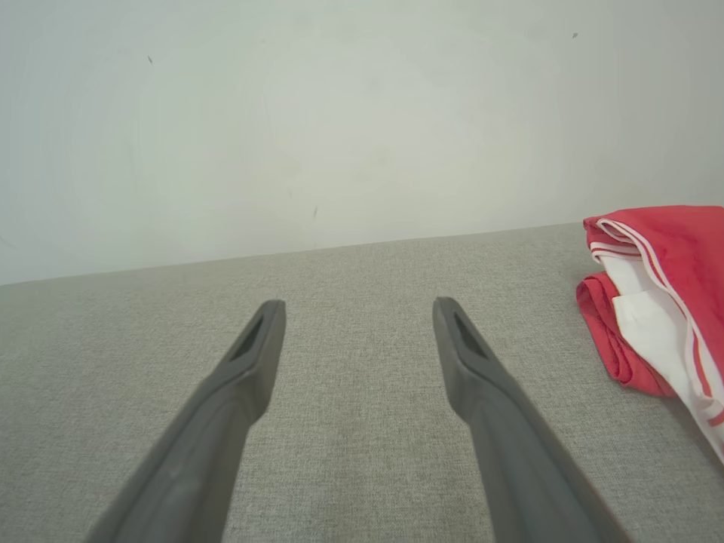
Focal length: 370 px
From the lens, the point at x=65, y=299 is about 16.2 inches away.
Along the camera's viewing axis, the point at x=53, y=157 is 24.3 inches out.
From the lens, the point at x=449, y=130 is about 22.0 inches away.
